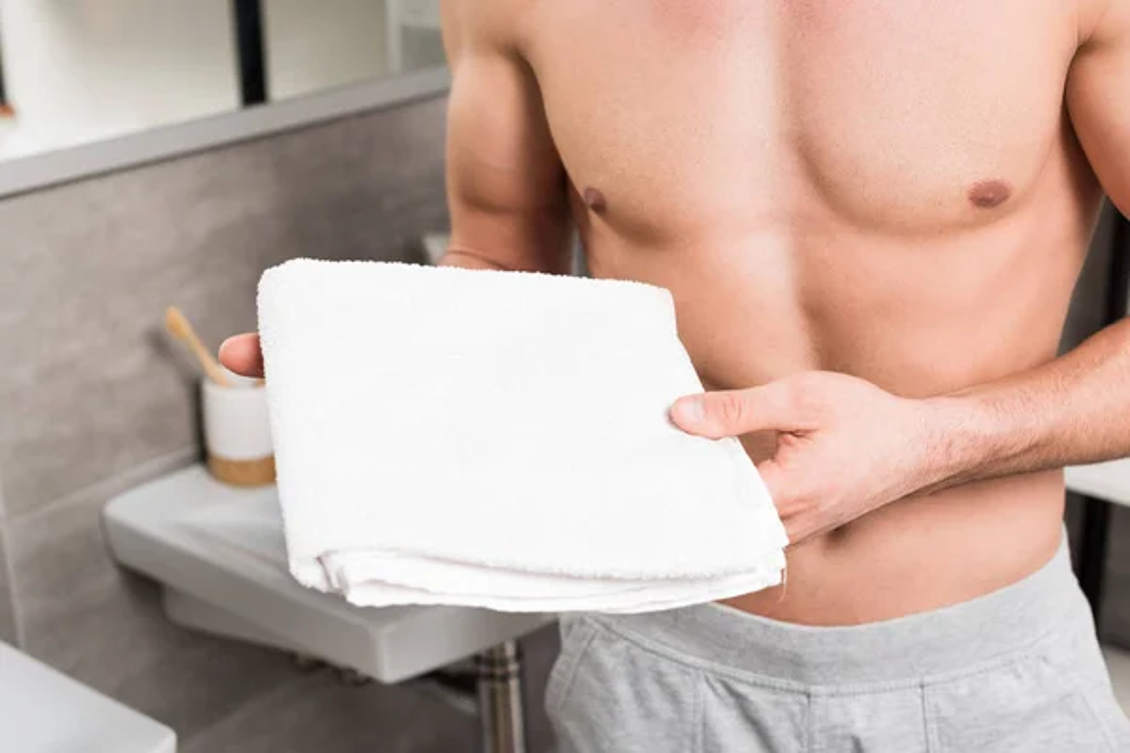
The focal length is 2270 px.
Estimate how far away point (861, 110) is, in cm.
138.1
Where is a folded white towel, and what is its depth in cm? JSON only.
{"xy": [500, 445], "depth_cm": 121.4}
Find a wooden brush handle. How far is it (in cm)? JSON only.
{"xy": [194, 345], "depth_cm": 202.5}
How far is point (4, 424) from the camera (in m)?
1.915
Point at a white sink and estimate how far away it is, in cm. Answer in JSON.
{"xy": [258, 584], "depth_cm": 192.5}
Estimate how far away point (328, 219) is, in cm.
216.8
